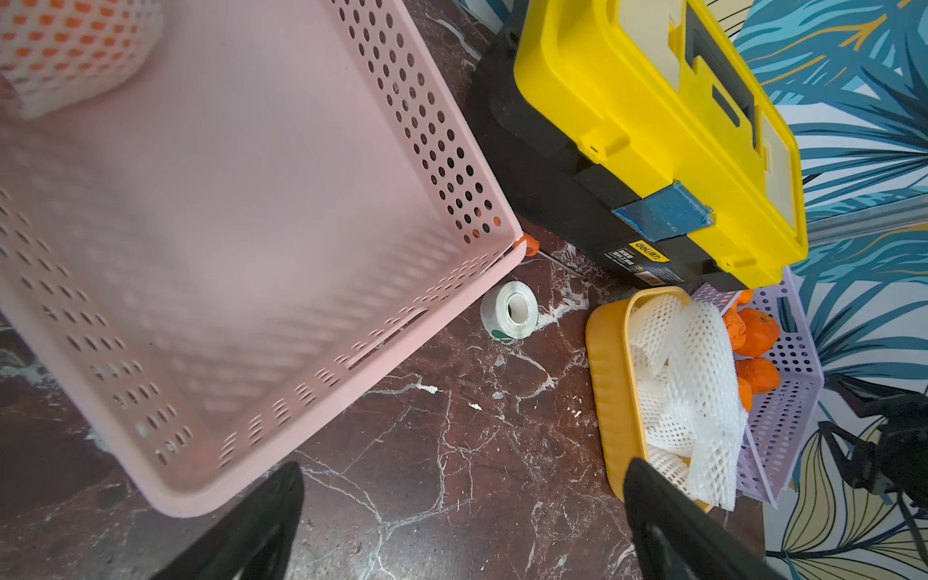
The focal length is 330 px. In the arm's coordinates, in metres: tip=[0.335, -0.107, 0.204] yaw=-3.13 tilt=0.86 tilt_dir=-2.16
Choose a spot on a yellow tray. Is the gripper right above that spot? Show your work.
Yellow tray: pixel (607, 327)
Going straight down, the gripper lands at: (329, 404)
Offset right in the picture ~ 0.281 m
Offset up in the picture ~ 0.065 m
Picture right, in the arm's axes = (cos(yaw), sin(yaw)) = (cos(-3.13), sin(-3.13)) = (-1.000, -0.012)
Picture up, in the arm's axes = (-sin(yaw), cos(yaw)) = (0.012, -1.000)
Move = offset right * picture right + offset up * picture up = 0.281 * (-1.000, -0.012) + 0.065 * (0.012, -1.000) = (-0.280, -0.068) m
Target = tip + move = (0.335, -0.107) + (-0.280, -0.068) = (0.055, -0.175) m
Distance to move = sqrt((-0.280)**2 + (-0.068)**2) = 0.288 m
Lined up (within 0.02 m)? 0.288 >= 0.02, so no
